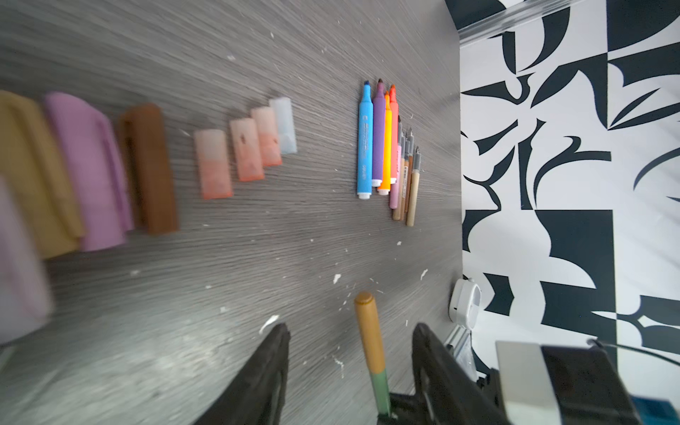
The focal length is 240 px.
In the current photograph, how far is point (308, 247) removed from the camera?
0.203 metres

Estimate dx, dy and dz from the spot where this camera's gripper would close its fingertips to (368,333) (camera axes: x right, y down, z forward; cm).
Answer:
(1.3, 2.2, 4.7)

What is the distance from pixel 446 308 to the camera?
1.679ft

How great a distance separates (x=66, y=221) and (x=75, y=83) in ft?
0.182

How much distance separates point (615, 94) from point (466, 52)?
1.171 ft

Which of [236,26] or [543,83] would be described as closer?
[236,26]

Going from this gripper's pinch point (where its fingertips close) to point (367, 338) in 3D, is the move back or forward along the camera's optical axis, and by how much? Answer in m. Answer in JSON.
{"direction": "forward", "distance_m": 0.049}

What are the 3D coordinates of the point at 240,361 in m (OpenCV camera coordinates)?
(-0.070, 0.096, 0.154)

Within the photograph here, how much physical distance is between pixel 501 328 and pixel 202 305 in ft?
2.458

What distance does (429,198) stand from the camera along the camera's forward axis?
442 millimetres

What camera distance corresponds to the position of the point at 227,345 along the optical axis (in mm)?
148

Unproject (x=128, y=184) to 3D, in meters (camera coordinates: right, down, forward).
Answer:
(-0.102, -0.008, 0.109)

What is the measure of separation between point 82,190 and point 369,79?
267 mm

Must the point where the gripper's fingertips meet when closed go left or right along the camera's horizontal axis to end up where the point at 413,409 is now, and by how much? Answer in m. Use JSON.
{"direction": "right", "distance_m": 0.048}

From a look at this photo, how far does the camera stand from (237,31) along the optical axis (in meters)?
0.157

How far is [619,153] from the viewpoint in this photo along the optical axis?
51.1cm

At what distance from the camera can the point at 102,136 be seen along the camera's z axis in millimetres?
100

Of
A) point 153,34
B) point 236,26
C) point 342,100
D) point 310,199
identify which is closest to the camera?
point 153,34

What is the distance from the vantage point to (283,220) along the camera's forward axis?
0.183 meters

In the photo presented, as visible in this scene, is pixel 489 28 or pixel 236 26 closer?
pixel 236 26

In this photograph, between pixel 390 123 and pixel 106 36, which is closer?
pixel 106 36

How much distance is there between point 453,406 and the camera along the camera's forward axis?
59 mm

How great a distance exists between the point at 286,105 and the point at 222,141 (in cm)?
5.6

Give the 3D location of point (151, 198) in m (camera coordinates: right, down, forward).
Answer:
(-0.093, -0.002, 0.111)

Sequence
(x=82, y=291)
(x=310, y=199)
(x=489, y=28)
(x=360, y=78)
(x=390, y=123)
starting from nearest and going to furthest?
(x=82, y=291), (x=310, y=199), (x=360, y=78), (x=390, y=123), (x=489, y=28)

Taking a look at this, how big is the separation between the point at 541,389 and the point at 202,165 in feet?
0.637

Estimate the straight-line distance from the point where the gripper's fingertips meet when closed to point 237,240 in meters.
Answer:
0.098
